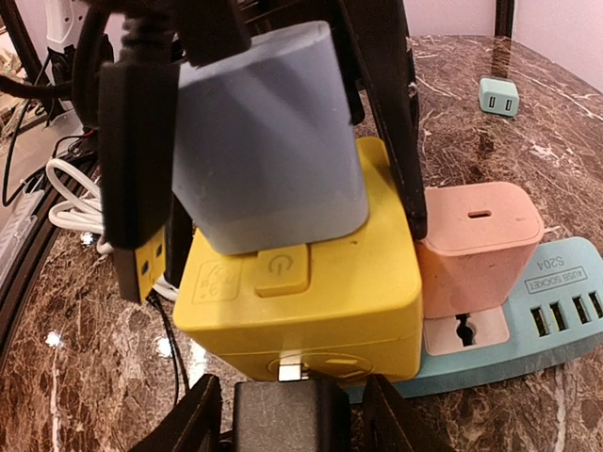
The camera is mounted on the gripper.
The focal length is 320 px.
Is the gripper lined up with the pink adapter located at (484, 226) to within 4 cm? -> no
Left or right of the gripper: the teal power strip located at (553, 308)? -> right
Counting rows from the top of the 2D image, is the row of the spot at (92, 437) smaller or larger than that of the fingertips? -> larger
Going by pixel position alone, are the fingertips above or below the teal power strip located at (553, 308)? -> below
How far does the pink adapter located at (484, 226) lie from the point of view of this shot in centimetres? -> around 8.5 cm
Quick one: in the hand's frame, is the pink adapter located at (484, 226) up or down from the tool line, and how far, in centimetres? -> up by 5.1 cm
